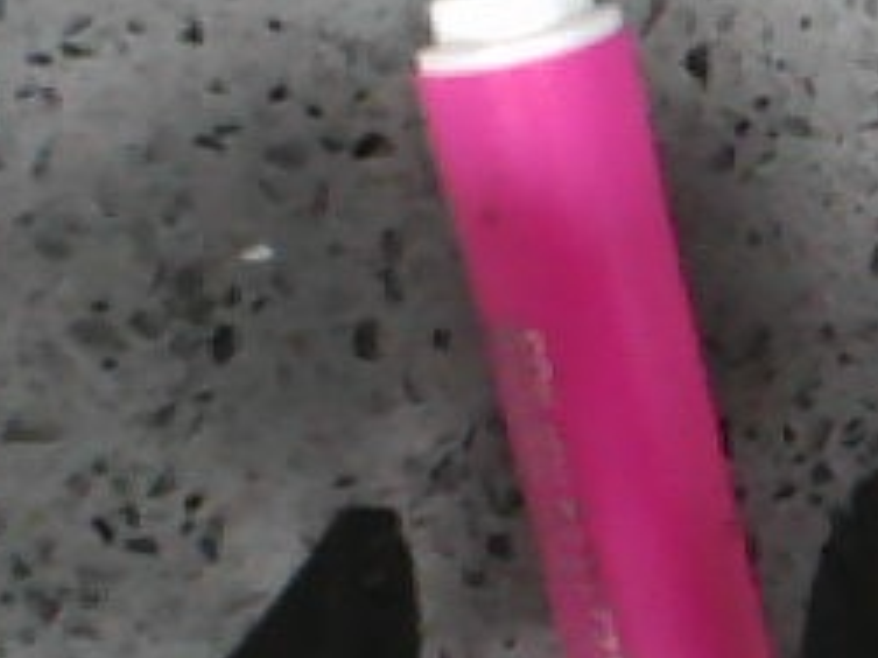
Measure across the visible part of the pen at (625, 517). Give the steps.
Actual span: about 1.5 cm
Opposite edges: (535, 538), (733, 493)
Span in the image = sqrt((733 - 535)^2 + (538 - 493)^2) = 203 px
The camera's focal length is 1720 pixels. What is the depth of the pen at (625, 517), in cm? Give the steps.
Distance from the camera = focal length * actual span / span in the image = 1720 * 1.5 / 203 = 12.7 cm
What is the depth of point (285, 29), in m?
0.128
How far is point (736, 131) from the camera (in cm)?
13.6
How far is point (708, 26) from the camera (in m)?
0.134
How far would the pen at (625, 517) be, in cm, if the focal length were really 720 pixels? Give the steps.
Distance from the camera = focal length * actual span / span in the image = 720 * 1.5 / 203 = 5.3 cm
